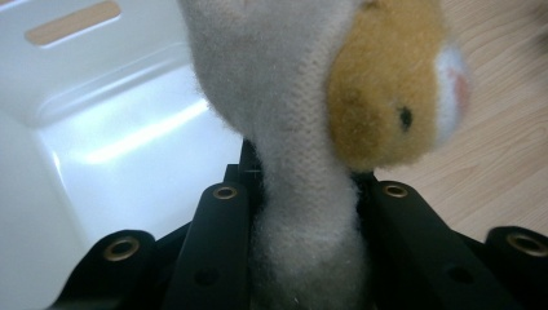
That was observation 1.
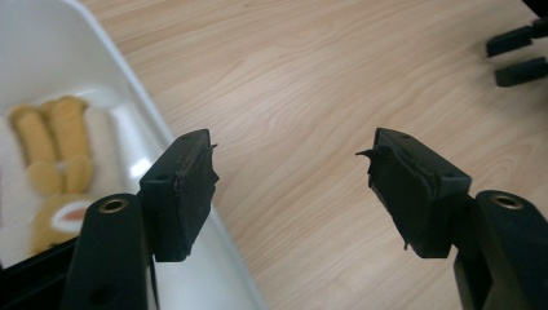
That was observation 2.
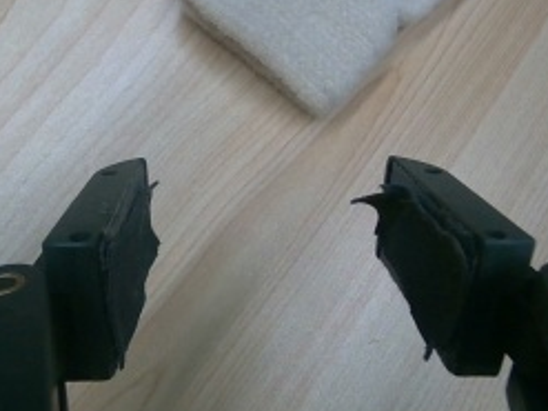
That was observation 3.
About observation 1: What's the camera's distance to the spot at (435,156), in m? 0.297
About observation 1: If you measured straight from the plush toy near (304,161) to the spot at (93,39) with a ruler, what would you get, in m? 0.271
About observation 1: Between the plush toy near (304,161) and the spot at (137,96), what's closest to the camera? plush toy near (304,161)
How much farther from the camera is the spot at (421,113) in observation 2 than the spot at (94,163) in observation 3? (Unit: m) 0.148
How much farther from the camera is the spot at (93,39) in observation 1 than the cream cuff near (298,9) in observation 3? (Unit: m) 0.079
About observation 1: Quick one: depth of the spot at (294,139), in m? 0.071
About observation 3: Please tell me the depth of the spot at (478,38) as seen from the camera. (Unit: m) 0.205
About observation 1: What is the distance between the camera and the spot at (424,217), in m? 0.067
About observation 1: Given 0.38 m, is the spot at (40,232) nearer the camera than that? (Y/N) Y.
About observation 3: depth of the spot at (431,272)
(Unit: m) 0.090
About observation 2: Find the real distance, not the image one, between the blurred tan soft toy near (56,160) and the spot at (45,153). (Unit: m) 0.009
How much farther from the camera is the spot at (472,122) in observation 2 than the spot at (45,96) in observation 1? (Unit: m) 0.053
